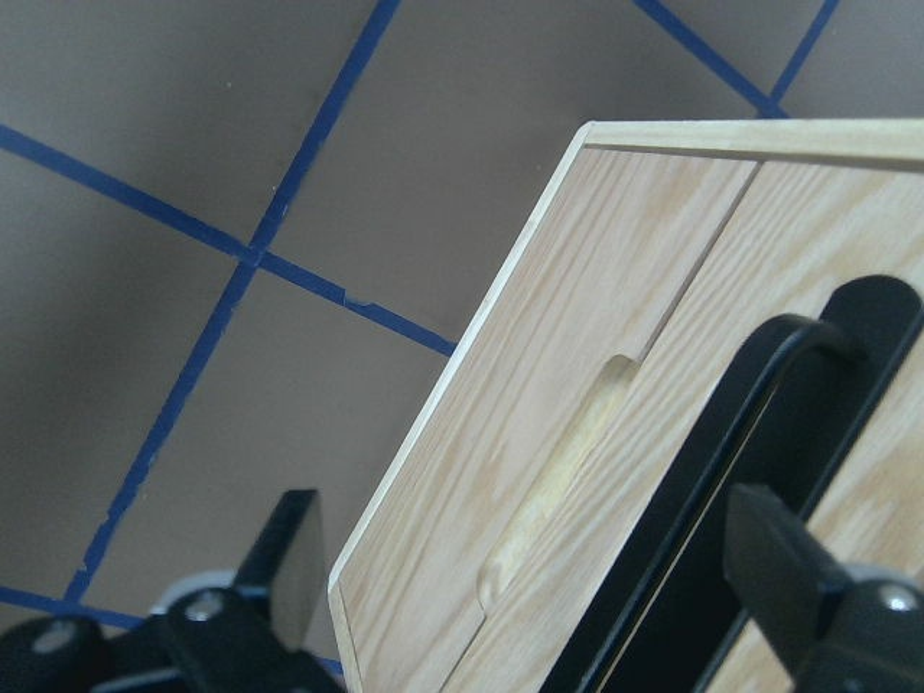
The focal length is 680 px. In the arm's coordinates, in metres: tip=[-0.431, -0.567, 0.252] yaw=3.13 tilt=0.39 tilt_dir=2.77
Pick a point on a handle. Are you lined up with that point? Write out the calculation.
Handle: pixel (706, 506)
Where the gripper would land: (345, 275)
Gap right in the picture ≈ 0.051 m
Gap up in the picture ≈ -0.009 m
Picture right, in the arm's axes = (cos(yaw), sin(yaw)) = (cos(3.13), sin(3.13)) = (-1.000, 0.012)
Picture up, in the arm's axes = (-sin(yaw), cos(yaw)) = (-0.012, -1.000)
Move = gap right × picture right + gap up × picture up = 0.051 × (-1.000, 0.012) + (-0.009) × (-0.012, -1.000) = (-0.051, 0.010) m
Target = tip + move = (-0.431, -0.567) + (-0.051, 0.010) = (-0.482, -0.557) m
Length of the move = √((-0.051)² + 0.010²) = 0.052 m
Lined up (within 0.02 m)? 0.052 ≥ 0.02, so no
